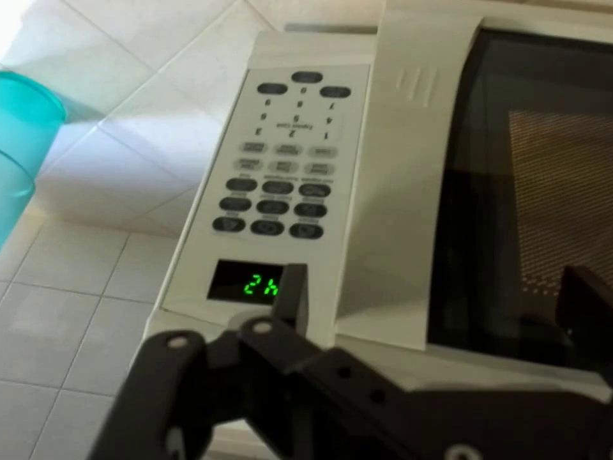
1. Tell me how far into the scene the button panel at x=288, y=140 sits, measured from the camera. Answer in inches. Reply in plain English.
Roughly 9.9 in.
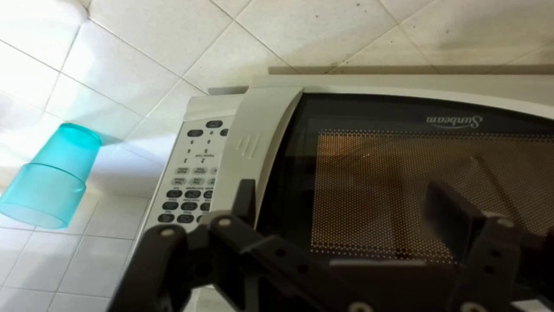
2. Tell me how far into the scene the door at x=389, y=173 sits, measured from the camera. Answer in inches. Reply in plain English.
Roughly 10.8 in.
